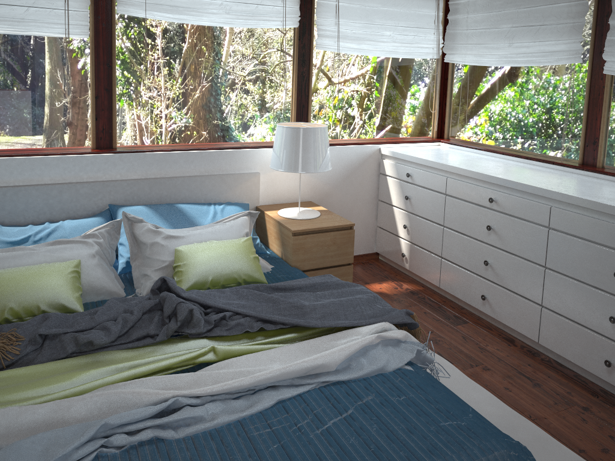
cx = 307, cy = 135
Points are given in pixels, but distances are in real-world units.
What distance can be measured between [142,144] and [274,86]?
99 centimetres

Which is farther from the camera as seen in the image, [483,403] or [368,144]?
[368,144]

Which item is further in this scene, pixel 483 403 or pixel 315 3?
pixel 315 3

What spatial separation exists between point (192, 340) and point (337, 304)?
62cm

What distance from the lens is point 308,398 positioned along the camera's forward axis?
1831 mm

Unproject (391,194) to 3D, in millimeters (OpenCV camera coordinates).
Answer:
(626, 444, 3918)

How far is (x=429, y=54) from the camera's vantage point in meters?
4.27

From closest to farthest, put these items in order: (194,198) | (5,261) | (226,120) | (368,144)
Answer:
(5,261) < (194,198) < (226,120) < (368,144)

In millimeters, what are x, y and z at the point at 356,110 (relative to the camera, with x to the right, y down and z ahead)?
(380, -197, 4068)

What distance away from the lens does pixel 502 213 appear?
9.81ft

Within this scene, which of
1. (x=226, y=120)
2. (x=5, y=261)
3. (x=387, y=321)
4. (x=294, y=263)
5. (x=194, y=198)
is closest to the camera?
(x=387, y=321)

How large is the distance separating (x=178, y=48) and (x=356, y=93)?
140cm

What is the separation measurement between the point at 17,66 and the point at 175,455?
2.36 metres

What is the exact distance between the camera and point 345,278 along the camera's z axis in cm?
327

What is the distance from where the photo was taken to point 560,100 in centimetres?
344

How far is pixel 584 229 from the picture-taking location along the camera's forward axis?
2.51 m

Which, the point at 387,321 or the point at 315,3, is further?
the point at 315,3

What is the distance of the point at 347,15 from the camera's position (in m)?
3.90

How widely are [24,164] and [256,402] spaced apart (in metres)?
2.00

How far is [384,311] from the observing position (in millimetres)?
2261

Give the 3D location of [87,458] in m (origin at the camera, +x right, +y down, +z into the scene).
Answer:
(-0.62, 0.92, 1.48)

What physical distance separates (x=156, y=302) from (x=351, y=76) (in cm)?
237

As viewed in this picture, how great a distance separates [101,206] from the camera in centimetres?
314
